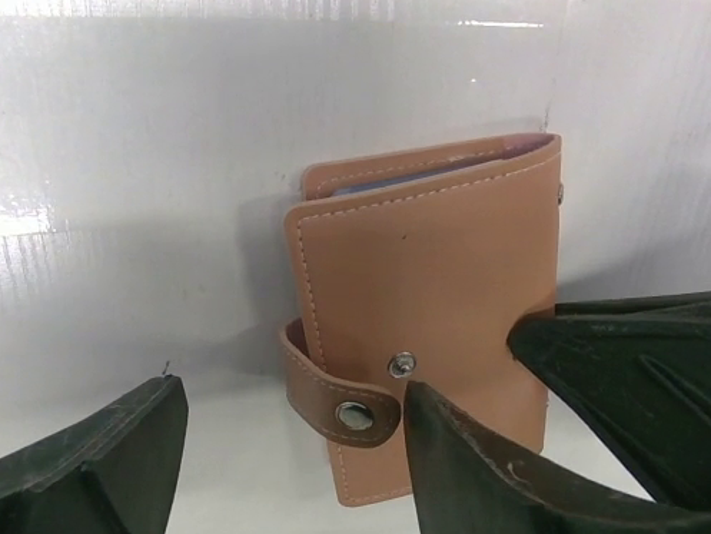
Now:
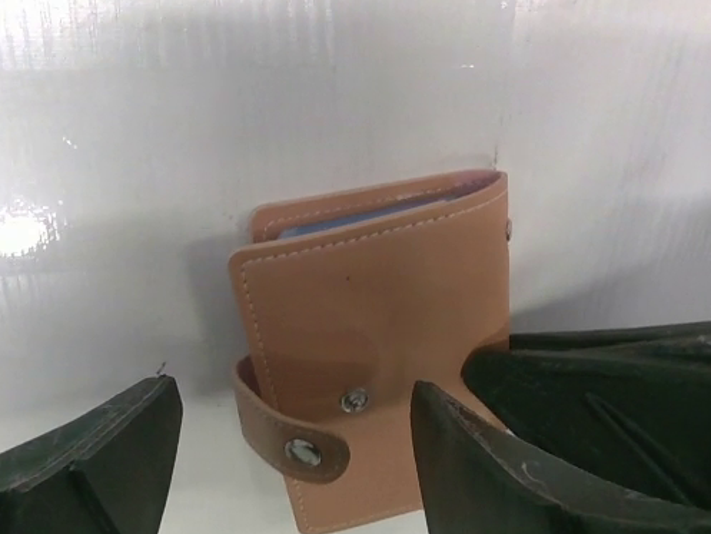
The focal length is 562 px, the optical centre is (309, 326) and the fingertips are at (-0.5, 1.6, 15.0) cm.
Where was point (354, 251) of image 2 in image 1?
[410, 209]
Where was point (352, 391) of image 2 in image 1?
[401, 355]
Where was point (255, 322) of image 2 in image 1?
[308, 282]
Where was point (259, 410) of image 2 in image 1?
[309, 372]
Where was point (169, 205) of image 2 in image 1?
[219, 164]
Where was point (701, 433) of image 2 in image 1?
out of view
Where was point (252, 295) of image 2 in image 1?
[306, 254]
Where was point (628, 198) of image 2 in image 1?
[673, 167]
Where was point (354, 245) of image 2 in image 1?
[411, 203]
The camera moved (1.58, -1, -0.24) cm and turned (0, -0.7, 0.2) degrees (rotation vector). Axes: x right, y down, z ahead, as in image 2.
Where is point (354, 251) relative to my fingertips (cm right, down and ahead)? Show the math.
In image 1: (410, 209)
Lens distortion: small
With the camera's turn undone = (410, 209) rotated by (0, 0.7, -0.2) degrees = (417, 208)
Disparity in x = 417 - 354 = 63 px
Pixels from centre = 417 - 309 = 108 px
Depth = (focal length × move right - pixels from centre × move ahead) / disparity = (562 × 1.58 - 108 × (-0.24)) / 63 = (887.96 - (-25.92)) / 63 = 913.88 / 63 = 14.5 cm
Right of the camera = (x - centre x) × depth / focal length = (354 - 309) × 14.5 / 562 = 1.2 cm
Down from the camera = (y - centre y) × depth / focal length = (251 - 326) × 14.5 / 562 = -1.9 cm
Offset = (right, down, depth) - fingertips = (1.2, -1.9, 14.5) - (-0.5, 1.6, 15.0) = (1.7, -3.5, -0.5) cm
Would closing now pinch that exact spot? no
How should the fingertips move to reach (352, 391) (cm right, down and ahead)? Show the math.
In image 1: (401, 355)
Lens distortion: small
With the camera's turn undone = (401, 355) rotated by (0, 0.7, -0.2) degrees = (408, 355)
Disparity in x = 408 - 352 = 56 px
Pixels from centre = 408 - 309 = 99 px
Depth = (focal length × move right - pixels from centre × move ahead) / disparity = (562 × 1.58 - 99 × (-0.24)) / 56 = (887.96 - (-23.76)) / 56 = 911.72 / 56 = 16.3 cm
Right of the camera = (x - centre x) × depth / focal length = (352 - 309) × 16.3 / 562 = 1.2 cm
Down from the camera = (y - centre y) × depth / focal length = (391 - 326) × 16.3 / 562 = 1.9 cm
Offset = (right, down, depth) - fingertips = (1.2, 1.9, 16.3) - (-0.5, 1.6, 15.0) = (1.7, 0.3, 1.3) cm
Would closing now pinch that exact spot? maybe
